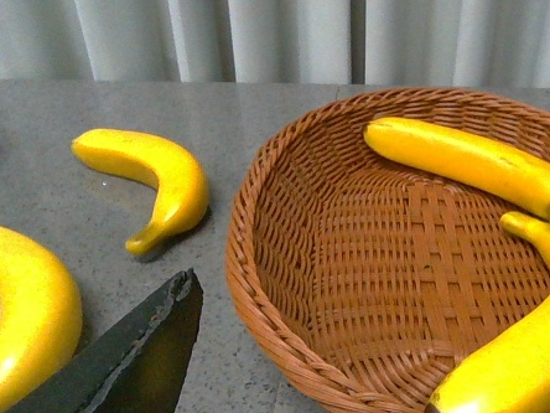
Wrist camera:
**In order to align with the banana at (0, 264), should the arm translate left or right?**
Left.

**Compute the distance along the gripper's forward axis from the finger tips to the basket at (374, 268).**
17.4 centimetres.

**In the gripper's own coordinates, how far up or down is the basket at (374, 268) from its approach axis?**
Down by 14.8 centimetres.

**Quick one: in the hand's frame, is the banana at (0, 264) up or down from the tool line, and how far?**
Down by 12.3 centimetres.

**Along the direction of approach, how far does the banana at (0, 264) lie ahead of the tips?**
14.7 centimetres.

